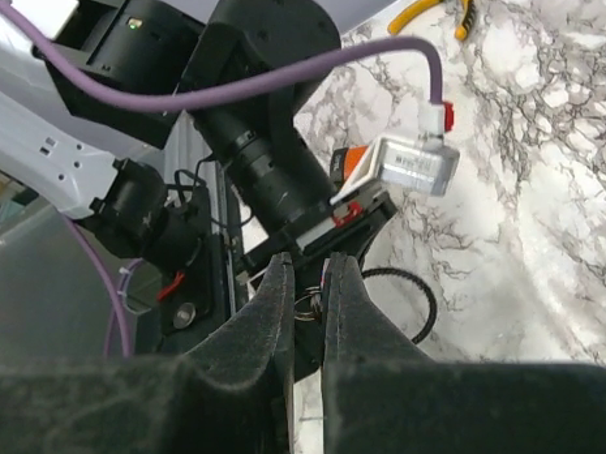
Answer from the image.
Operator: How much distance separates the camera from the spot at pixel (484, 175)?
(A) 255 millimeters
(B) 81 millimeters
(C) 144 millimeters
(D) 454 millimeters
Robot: D
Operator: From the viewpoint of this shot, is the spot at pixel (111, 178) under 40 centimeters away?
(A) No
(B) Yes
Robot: A
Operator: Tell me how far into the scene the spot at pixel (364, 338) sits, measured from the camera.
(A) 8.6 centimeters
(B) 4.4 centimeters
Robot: A
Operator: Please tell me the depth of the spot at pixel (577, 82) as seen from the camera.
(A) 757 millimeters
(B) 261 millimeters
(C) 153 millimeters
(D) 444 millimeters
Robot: D
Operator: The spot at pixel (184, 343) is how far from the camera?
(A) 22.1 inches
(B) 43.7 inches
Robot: A
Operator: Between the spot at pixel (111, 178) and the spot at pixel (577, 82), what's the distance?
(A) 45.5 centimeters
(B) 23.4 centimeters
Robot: A
